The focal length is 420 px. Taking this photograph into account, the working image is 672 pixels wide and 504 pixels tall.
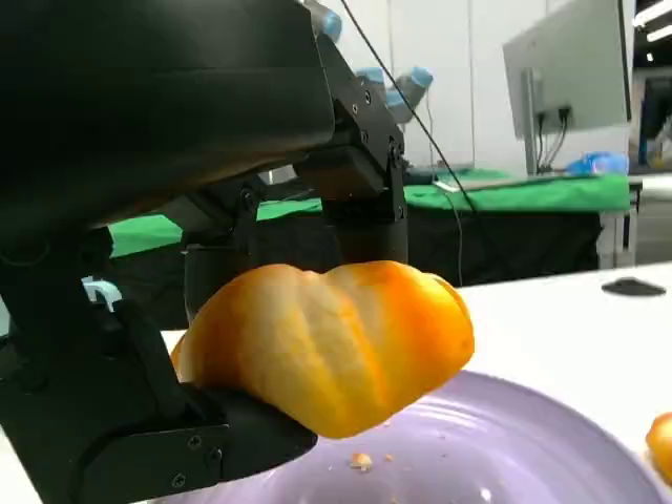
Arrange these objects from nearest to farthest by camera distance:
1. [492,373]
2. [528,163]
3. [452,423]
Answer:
[452,423]
[492,373]
[528,163]

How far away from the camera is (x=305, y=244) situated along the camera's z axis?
76.3cm

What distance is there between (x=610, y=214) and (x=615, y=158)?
0.394 meters

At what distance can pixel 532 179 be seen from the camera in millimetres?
801

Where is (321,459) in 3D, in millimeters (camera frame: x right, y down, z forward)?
(-10, 106, 212)

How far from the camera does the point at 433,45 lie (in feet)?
5.990

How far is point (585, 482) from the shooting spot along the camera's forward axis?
172 millimetres

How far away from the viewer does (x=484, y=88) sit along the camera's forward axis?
6.141 ft

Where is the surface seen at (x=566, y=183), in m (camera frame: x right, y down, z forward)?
(0.407, -0.128, 0.743)

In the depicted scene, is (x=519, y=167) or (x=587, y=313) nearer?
(x=587, y=313)

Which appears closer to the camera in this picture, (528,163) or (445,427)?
(445,427)

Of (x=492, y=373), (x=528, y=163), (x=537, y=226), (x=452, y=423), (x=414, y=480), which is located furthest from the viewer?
(x=528, y=163)

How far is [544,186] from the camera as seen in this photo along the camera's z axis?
748mm

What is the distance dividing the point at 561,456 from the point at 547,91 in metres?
1.306

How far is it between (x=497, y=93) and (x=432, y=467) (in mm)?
1990

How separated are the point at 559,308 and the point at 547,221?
0.388m

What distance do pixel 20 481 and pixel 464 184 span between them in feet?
2.556

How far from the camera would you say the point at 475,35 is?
182.0 cm

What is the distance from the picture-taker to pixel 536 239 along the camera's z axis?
749 mm

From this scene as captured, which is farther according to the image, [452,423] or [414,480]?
[452,423]

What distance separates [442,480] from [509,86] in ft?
4.926

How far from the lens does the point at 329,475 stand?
0.660 ft

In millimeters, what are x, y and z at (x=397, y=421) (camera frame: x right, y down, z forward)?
(32, 96, 235)
